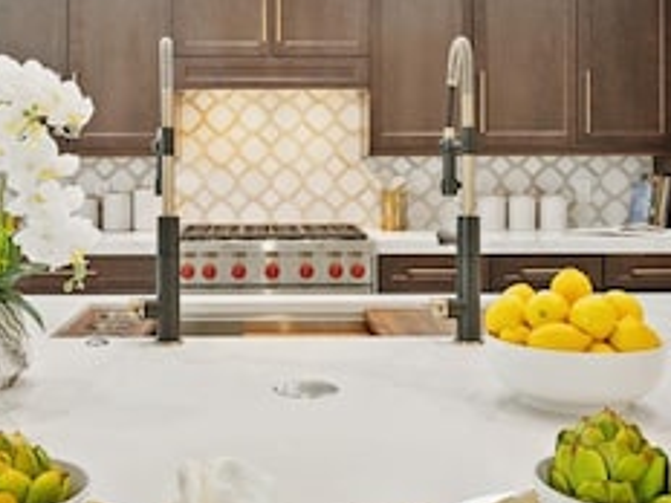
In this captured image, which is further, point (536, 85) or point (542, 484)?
point (536, 85)

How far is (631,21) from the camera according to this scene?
13.3 feet

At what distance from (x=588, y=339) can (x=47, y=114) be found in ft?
2.58

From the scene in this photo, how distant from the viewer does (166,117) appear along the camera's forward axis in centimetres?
169

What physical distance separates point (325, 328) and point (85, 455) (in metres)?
1.17

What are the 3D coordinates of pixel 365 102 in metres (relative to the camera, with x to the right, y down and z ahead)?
(0.13, -0.69, 4.09)

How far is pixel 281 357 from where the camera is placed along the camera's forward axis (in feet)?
5.16

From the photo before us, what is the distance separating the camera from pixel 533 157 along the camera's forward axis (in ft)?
14.1

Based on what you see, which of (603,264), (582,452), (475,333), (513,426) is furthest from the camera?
(603,264)

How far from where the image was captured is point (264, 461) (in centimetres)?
105

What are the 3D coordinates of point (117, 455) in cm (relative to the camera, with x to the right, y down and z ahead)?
(-26, 24, 106)

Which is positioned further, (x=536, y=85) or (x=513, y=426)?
(x=536, y=85)

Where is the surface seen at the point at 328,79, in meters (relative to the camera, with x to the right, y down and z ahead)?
(-0.04, -0.76, 3.86)

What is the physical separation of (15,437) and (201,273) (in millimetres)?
2868

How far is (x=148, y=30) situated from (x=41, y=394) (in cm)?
282

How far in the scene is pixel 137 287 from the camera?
3.58 m

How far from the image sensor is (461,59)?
1721 mm

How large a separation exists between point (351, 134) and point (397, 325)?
2368mm

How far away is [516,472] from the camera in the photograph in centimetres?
103

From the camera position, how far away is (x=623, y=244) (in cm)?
381

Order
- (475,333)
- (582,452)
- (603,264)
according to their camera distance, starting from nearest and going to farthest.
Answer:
(582,452)
(475,333)
(603,264)

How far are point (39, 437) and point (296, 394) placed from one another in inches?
15.1

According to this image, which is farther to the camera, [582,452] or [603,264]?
[603,264]
